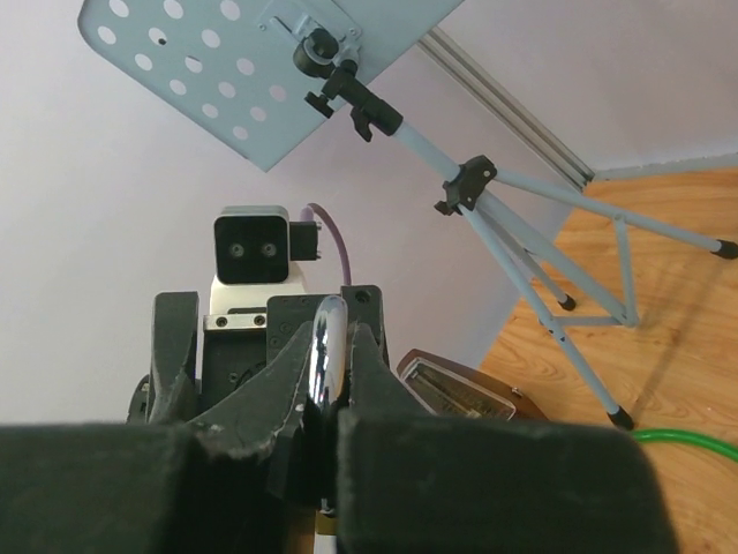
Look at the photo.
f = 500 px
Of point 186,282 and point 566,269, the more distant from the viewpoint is point 186,282.
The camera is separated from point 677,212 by 67 centimeters.
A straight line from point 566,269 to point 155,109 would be 58 centimeters long.
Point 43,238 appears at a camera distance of 65 centimeters.
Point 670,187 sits 71 centimeters from the camera.
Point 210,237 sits 72 centimeters from the camera.
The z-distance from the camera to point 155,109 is 68 centimeters.
